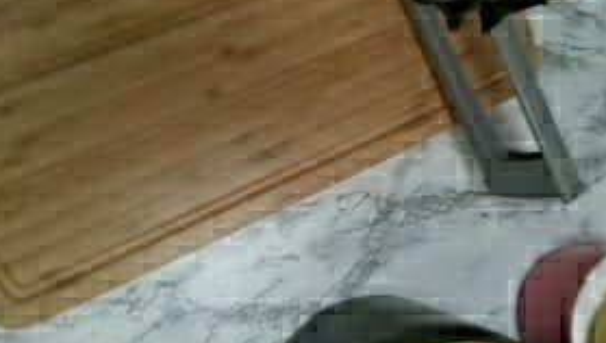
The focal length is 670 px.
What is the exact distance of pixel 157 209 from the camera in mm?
427

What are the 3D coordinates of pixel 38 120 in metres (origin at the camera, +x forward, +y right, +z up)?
(0.418, -0.159, 0.031)

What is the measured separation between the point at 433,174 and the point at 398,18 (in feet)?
0.374

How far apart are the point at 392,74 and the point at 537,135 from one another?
0.108m

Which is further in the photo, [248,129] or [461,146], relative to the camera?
[461,146]

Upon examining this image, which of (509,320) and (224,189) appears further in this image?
(509,320)

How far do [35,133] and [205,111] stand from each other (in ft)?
0.329

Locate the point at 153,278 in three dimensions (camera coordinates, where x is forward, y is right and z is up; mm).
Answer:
(439, -95, -68)

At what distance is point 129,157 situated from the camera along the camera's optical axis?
426 mm

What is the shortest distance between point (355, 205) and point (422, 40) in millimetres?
124

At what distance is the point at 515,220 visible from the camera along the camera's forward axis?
484 millimetres

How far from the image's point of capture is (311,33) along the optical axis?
44.9cm

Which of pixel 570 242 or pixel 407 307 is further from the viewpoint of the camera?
pixel 570 242

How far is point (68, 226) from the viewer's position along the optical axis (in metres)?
0.418

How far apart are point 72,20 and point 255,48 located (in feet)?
0.371

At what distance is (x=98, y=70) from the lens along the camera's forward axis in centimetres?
42.6

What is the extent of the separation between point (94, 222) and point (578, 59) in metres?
0.370

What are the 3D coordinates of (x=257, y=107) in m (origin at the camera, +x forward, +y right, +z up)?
(0.440, -0.030, 0.042)

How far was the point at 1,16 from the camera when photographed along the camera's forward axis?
1.375 feet

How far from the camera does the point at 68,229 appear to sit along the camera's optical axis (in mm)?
418

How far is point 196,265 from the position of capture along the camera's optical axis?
444mm
